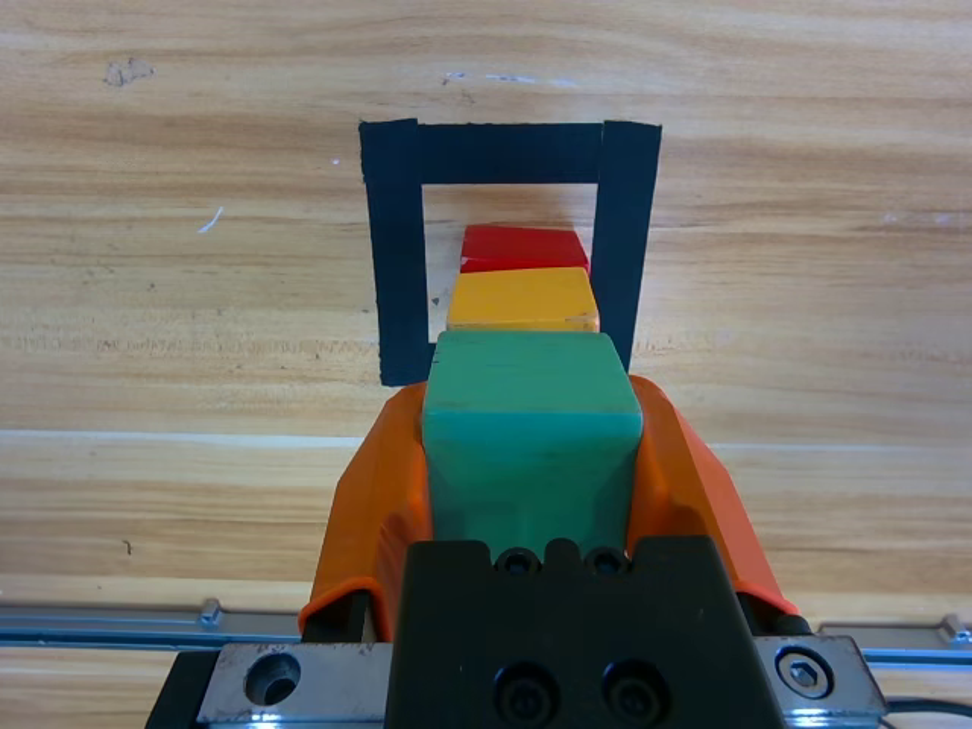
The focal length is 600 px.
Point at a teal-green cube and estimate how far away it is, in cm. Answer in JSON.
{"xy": [532, 416], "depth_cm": 11.2}
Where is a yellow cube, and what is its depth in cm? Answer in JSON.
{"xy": [541, 299], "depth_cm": 15.9}
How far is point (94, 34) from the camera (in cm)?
19.2
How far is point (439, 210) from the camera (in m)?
0.22
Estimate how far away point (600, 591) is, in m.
0.07
